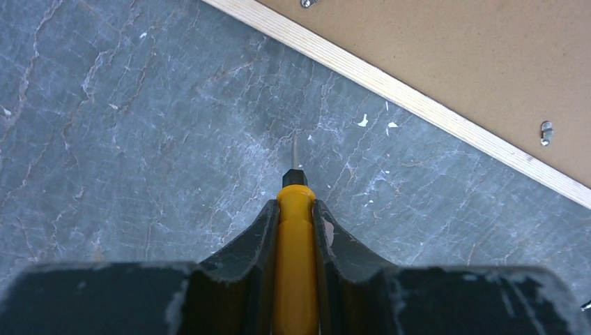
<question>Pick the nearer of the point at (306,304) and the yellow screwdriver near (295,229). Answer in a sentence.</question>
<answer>In the depth comparison of the point at (306,304) and the yellow screwdriver near (295,229), the closer one is the point at (306,304).</answer>
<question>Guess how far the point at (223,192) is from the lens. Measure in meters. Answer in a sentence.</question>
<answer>The camera is separated from the point at (223,192) by 0.266 m.</answer>
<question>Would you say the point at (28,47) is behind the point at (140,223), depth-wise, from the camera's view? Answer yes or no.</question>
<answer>No.</answer>
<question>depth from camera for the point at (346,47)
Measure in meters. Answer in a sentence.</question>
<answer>The z-distance from the camera to the point at (346,47) is 0.218 m.</answer>
